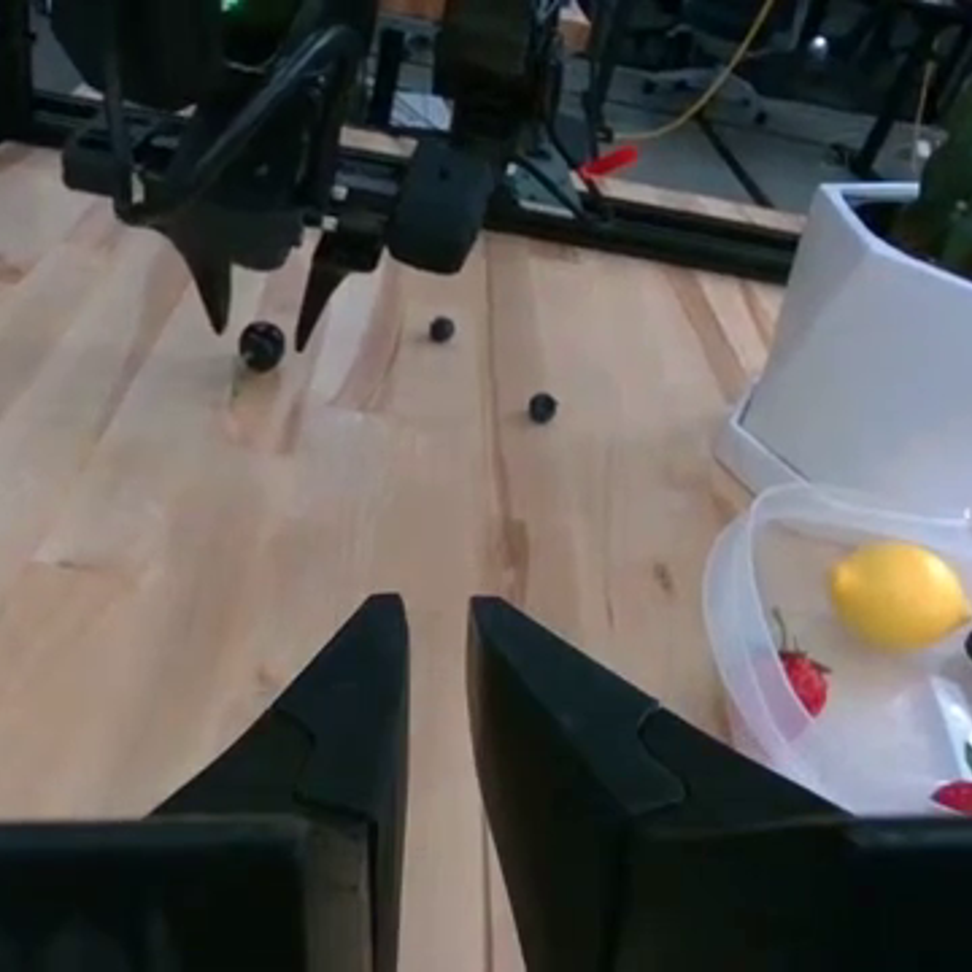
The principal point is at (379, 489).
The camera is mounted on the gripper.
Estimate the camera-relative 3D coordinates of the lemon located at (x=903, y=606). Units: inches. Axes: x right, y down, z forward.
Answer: (8.4, 1.9, 13.8)
